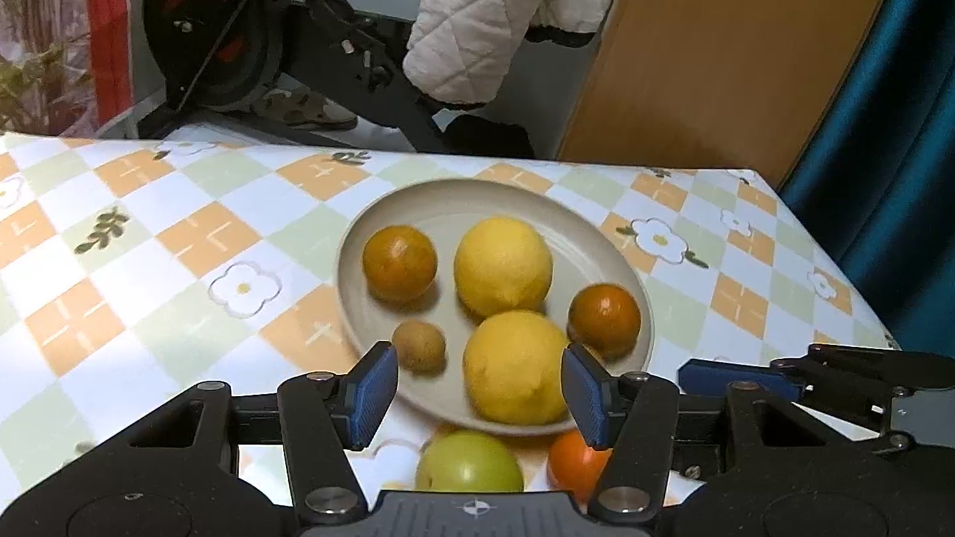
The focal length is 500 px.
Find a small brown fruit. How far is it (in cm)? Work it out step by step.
Pixel: (419, 347)
Edges: (419, 320), (419, 375)
Size in pixels = 375 − 320 = 55 px
True size ≈ 2.9 cm
Distance = focal length × true size ÷ size in pixels = 500 × 2.9 ÷ 55 = 26.4 cm
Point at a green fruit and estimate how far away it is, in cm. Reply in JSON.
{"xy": [469, 462], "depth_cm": 18.9}
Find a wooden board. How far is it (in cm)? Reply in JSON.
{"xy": [755, 6], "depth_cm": 47.4}
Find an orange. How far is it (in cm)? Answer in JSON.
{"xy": [576, 460], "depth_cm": 21.5}
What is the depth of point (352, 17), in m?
0.807
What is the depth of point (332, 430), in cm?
8.2
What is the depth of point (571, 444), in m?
0.220
